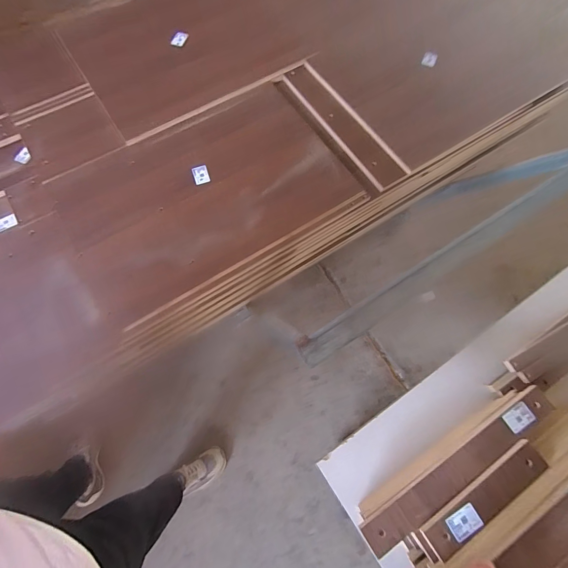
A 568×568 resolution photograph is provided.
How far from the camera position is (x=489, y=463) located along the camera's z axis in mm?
649

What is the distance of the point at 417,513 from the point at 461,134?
1.005m

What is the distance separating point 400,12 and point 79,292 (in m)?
1.399

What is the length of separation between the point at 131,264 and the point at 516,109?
1256mm

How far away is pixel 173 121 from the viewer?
1019 millimetres

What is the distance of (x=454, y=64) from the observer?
109.9 cm

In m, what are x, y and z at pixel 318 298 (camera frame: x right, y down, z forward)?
(0.158, 0.064, 1.497)

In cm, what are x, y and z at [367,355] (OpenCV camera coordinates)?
(35.8, 30.7, 141.6)

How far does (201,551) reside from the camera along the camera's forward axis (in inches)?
47.94

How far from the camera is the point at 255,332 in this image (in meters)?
1.433

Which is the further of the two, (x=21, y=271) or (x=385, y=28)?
(x=385, y=28)

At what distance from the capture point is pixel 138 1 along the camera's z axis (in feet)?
4.038

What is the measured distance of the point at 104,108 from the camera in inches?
41.08

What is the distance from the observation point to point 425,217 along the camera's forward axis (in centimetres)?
162.5

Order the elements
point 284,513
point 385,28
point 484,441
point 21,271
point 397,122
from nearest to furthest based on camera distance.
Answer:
point 484,441 < point 21,271 < point 397,122 < point 385,28 < point 284,513

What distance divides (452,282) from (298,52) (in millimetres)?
1246

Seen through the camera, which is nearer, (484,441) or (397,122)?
(484,441)

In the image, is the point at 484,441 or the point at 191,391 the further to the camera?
the point at 191,391

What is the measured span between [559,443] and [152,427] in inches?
50.40

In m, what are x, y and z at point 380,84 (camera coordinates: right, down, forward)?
(0.312, -0.642, 1.058)

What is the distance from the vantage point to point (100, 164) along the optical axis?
97.5 centimetres

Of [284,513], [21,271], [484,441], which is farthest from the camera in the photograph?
[284,513]

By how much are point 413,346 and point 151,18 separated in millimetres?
1602
